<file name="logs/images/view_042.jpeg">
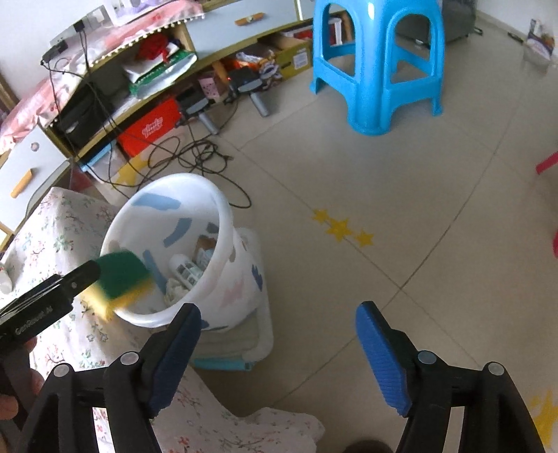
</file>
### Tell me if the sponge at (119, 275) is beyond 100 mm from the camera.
Yes.

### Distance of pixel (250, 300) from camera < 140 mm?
No.

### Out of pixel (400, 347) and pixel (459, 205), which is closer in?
Pixel (400, 347).

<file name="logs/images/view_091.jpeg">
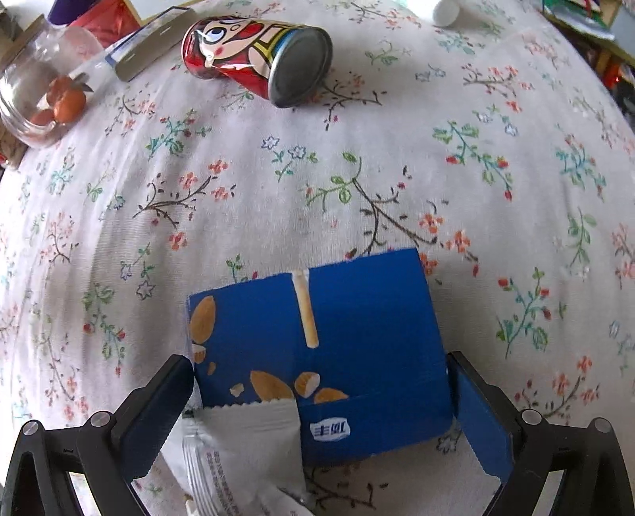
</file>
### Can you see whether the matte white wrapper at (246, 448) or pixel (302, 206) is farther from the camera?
Pixel (302, 206).

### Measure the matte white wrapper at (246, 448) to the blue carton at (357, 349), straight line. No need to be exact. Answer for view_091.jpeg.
50 mm.

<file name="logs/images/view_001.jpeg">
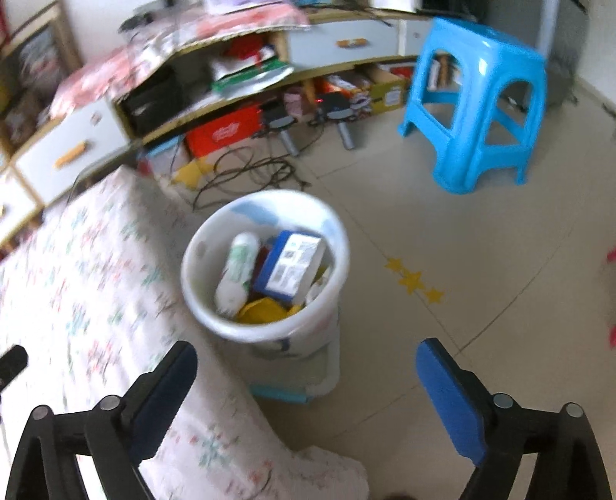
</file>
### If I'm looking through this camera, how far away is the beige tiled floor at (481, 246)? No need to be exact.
610 mm.

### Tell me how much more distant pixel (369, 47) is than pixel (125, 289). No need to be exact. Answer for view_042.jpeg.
238 mm.

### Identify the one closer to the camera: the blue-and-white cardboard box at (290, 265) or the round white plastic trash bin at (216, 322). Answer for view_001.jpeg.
The round white plastic trash bin.

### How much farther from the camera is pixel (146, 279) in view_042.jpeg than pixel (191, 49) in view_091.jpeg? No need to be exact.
141 mm.

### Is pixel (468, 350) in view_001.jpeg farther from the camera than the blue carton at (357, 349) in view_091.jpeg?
Yes.

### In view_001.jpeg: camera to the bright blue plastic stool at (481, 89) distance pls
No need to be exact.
476 mm.

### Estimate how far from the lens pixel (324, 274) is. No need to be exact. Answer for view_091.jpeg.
94 mm.

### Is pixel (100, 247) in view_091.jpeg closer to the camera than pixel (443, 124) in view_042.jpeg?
Yes.

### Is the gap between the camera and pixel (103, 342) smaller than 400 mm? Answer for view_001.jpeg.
Yes.

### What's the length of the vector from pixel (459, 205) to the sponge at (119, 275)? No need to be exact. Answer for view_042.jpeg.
723 mm.

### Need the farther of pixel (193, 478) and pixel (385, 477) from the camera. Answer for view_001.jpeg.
Pixel (385, 477).

